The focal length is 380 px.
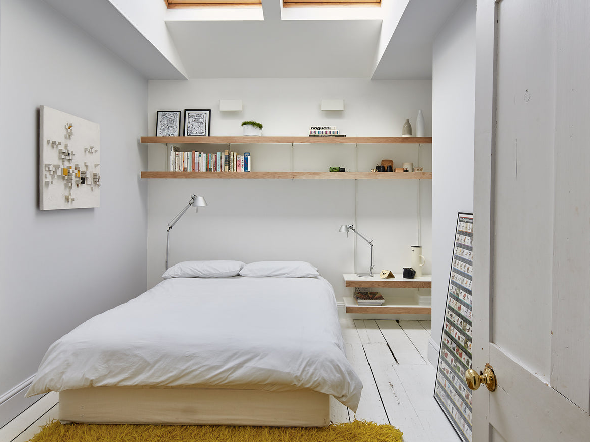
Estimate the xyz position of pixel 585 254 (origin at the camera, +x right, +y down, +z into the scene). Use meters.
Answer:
(0.50, 0.06, 0.64)

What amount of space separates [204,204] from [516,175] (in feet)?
9.22

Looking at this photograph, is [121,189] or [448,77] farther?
[121,189]

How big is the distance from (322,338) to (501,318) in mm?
1216

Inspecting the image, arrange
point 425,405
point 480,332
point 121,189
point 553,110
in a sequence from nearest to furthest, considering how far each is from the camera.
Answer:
point 553,110 → point 480,332 → point 425,405 → point 121,189

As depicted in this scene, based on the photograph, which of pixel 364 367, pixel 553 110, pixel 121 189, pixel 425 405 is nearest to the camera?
pixel 553 110

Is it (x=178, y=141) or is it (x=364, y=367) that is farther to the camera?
(x=178, y=141)

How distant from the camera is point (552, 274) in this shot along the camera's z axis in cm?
72

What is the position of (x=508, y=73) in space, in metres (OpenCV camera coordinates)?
(0.50, -0.34, 0.85)

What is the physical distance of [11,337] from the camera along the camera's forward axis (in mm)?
2181

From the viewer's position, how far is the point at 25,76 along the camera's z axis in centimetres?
221

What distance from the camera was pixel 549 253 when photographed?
0.73m

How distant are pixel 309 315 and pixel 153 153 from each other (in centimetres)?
253

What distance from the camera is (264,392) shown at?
195 cm

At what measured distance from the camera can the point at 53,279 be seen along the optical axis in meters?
2.49

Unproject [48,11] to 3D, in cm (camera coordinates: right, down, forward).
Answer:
(-154, -131, 237)

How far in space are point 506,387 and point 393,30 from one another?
252 cm

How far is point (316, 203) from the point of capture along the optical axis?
388 cm

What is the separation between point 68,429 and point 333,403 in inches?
54.5

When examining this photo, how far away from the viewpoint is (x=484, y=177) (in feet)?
3.11

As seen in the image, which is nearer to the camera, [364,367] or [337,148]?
[364,367]

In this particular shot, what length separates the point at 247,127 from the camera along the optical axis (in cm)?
364

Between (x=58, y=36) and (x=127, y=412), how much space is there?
234 centimetres
